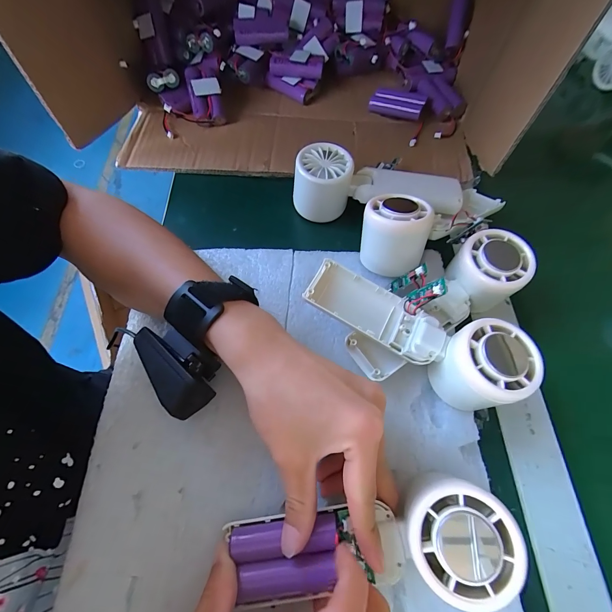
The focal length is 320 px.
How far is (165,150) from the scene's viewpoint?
36.7cm

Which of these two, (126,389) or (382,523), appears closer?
(382,523)

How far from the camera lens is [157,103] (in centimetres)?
39.8

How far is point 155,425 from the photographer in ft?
0.76

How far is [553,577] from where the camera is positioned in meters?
0.21

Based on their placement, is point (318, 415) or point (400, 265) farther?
point (400, 265)

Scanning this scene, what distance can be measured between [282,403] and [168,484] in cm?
11.2

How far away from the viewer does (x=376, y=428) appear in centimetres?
17.2

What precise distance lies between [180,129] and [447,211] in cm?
32.9

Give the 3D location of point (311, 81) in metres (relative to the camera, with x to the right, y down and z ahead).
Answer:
(0.007, -0.279, 0.394)

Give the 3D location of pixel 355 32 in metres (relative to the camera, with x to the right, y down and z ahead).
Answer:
(0.064, -0.349, 0.403)

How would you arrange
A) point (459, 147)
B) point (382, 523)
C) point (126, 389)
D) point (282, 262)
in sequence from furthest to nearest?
point (459, 147), point (282, 262), point (126, 389), point (382, 523)

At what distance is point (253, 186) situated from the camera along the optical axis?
1.181 ft

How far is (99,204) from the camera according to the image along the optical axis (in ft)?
0.85

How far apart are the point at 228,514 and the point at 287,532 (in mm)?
51

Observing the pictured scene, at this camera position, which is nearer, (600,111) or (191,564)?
(191,564)

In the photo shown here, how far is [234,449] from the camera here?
0.754 ft

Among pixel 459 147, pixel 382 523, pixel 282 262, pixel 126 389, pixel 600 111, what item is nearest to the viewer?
pixel 382 523

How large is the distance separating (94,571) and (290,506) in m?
0.13

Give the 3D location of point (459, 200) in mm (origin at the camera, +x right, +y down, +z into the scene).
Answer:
(149, -102, 305)

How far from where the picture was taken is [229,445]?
0.23 meters

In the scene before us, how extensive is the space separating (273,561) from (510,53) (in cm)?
48.6

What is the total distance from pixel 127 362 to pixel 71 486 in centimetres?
9.2
